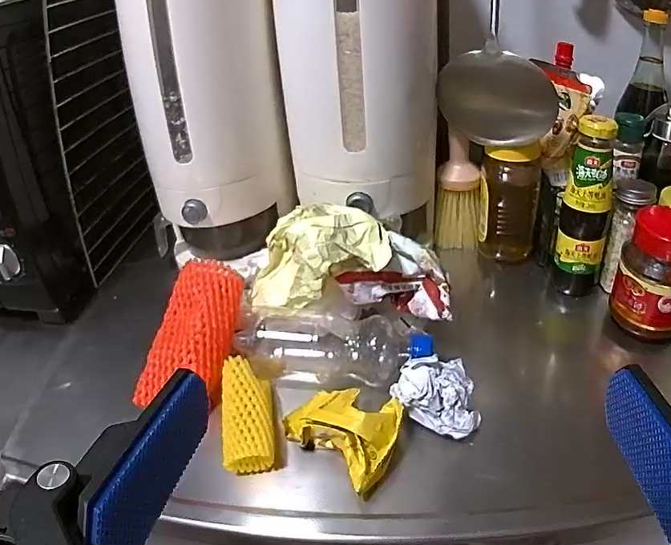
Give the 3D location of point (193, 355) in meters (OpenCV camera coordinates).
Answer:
(-0.116, 0.068, 0.388)

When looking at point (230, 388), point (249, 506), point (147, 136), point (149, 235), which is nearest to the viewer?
point (249, 506)

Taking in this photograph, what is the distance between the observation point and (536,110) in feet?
1.352

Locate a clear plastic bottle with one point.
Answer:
[333, 344]

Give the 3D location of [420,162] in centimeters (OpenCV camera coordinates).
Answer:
(8.4, -11.0, 47.9)

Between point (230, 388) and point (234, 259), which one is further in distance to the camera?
point (234, 259)

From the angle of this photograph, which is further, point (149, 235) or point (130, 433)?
point (149, 235)

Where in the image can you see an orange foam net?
(188,324)

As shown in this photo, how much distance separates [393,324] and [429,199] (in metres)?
0.193

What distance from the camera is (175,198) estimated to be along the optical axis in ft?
1.643

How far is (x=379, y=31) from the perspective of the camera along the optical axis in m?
0.386

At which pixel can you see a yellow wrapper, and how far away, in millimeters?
(353, 428), 322 millimeters

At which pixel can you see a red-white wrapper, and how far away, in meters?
(397, 292), 0.422 meters

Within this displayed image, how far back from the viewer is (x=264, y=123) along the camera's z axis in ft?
1.619

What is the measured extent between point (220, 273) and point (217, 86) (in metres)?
0.176

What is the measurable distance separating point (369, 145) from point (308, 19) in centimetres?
13.0

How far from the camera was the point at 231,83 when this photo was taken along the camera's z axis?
0.443 m

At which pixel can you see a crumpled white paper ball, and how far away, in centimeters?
(441, 388), 33.9 centimeters

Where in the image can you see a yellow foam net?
[248, 416]

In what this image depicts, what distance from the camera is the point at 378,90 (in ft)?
1.367

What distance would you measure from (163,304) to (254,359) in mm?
154

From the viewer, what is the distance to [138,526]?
0.253 feet

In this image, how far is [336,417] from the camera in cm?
33.8
